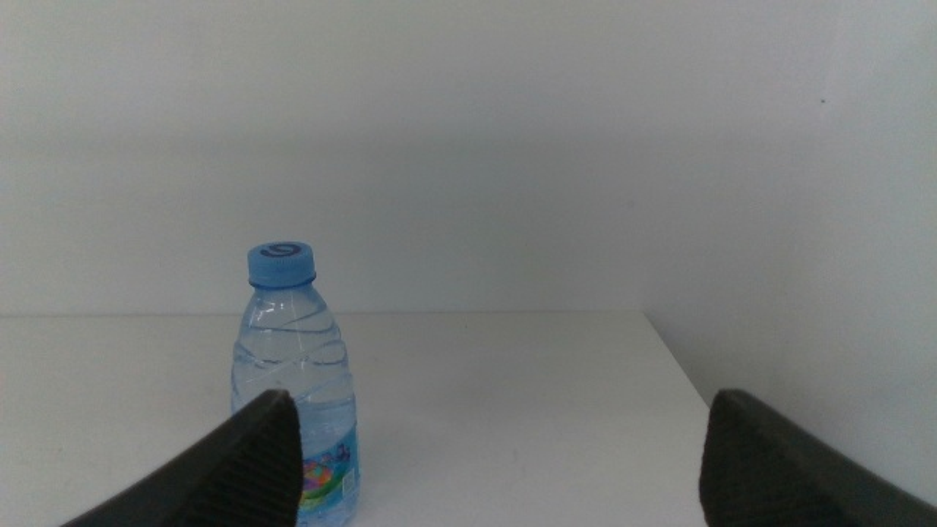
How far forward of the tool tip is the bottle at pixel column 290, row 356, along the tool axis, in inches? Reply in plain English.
Along where the gripper points, the separation between its tips and the bottle at pixel column 290, row 356 is 7.3 in.
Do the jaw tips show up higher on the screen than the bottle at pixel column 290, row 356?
No.
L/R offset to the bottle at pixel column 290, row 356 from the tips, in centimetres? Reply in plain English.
Compared with the fingertips, the bottle at pixel column 290, row 356 sits off to the side by 9.3 cm left.
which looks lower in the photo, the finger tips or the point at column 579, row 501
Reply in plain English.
The point at column 579, row 501 is lower in the photo.
